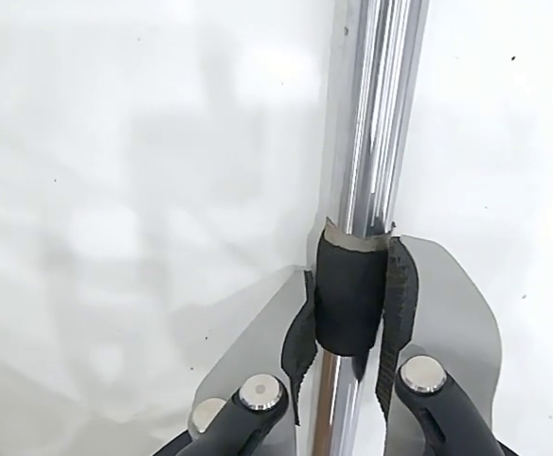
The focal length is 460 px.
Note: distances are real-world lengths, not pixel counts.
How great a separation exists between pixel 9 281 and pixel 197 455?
0.302ft

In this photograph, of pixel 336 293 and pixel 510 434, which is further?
pixel 510 434

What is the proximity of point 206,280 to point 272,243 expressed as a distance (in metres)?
0.022

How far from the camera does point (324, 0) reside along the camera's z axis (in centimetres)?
10.0

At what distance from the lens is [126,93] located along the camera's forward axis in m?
0.112

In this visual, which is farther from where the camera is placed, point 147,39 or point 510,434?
point 510,434

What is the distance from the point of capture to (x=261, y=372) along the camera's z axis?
0.286 ft

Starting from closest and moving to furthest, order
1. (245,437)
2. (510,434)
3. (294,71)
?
(245,437) < (294,71) < (510,434)

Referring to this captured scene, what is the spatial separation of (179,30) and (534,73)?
81mm

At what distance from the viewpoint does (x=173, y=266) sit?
0.132 m

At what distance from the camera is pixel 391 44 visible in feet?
0.309

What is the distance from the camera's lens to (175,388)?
0.152 metres

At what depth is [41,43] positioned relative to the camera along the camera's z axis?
109mm

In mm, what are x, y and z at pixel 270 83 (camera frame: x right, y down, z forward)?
(-2, -33, 108)

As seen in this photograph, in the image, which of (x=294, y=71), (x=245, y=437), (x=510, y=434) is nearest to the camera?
(x=245, y=437)

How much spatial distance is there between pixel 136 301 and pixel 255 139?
5.9 centimetres

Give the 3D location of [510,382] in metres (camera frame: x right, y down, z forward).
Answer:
(0.079, 0.054, 0.142)

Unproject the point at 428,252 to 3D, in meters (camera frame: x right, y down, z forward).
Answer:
(0.033, 0.005, 0.098)

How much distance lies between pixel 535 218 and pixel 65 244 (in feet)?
0.415

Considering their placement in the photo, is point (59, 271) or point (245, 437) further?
point (59, 271)

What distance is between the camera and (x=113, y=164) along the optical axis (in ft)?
0.394

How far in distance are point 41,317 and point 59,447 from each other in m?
0.057

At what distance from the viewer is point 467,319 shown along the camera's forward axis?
83 mm
